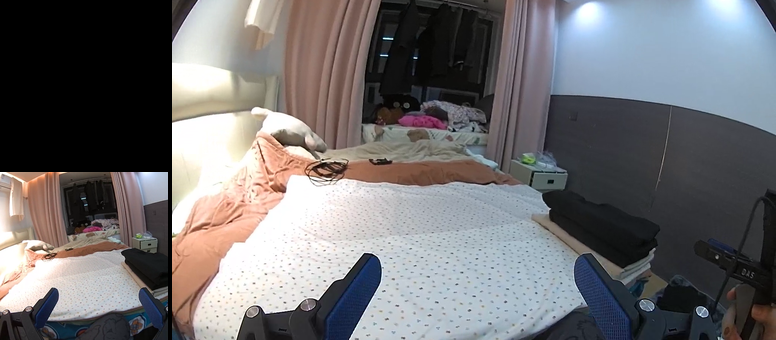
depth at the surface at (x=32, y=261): 131.8 centimeters.
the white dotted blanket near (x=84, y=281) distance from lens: 66.3 centimeters.
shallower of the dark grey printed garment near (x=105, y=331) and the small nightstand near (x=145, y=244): The dark grey printed garment.
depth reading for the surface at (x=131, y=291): 45.7 centimeters.
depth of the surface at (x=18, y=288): 73.7 centimeters.
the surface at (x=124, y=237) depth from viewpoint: 200.3 centimeters.
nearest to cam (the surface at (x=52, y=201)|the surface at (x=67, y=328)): The surface at (x=67, y=328).
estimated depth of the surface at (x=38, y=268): 118.8 centimeters.
